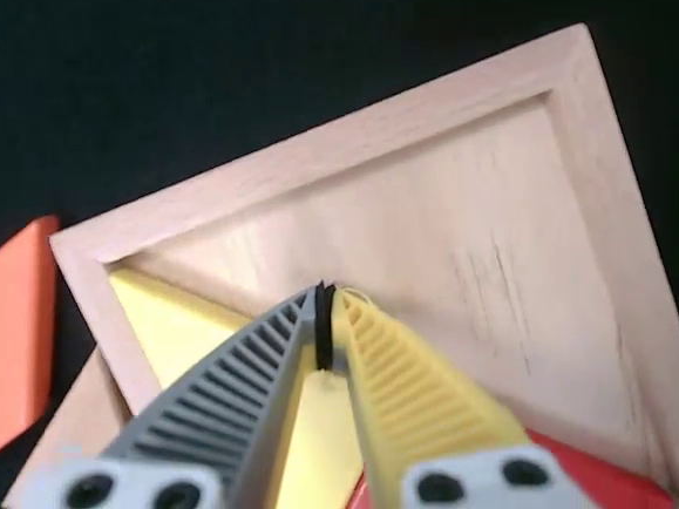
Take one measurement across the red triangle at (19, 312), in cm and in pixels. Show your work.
True size ≈ 4.7 cm
Endpoints: (13, 438), (24, 229)
Apparent size = √((24 - 13)² + (438 - 229)²) = 209 px
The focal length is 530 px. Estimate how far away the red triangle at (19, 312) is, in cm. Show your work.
Distance from the camera = focal length × true size / apparent size = 530 × 4.7 / 209 = 11.9 cm
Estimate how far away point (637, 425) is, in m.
0.122
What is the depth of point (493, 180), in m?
0.112
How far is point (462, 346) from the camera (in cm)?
12.0
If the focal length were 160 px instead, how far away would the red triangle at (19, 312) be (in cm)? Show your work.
Distance from the camera = focal length × true size / apparent size = 160 × 4.7 / 209 = 3.6 cm
